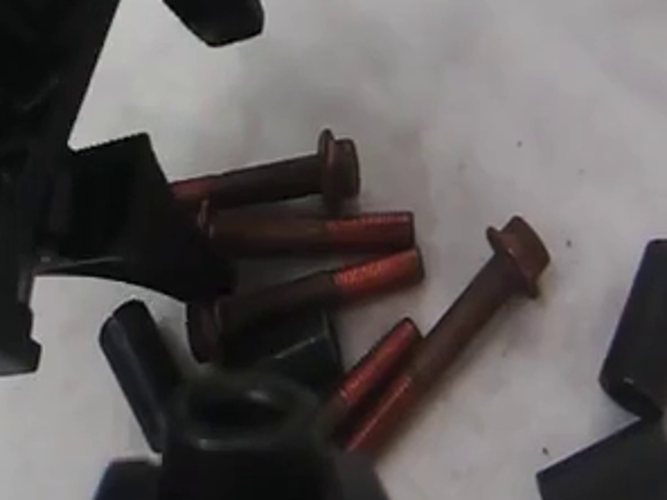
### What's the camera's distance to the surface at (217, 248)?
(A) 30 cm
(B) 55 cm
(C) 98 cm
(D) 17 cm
A

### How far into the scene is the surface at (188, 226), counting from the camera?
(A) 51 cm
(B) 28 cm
B

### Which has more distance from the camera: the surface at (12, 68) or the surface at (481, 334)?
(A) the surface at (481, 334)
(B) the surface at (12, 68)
A

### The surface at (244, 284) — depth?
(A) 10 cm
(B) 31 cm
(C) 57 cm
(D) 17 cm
B

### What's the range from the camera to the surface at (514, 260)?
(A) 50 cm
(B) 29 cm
B

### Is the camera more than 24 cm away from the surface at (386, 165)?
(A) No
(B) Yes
B

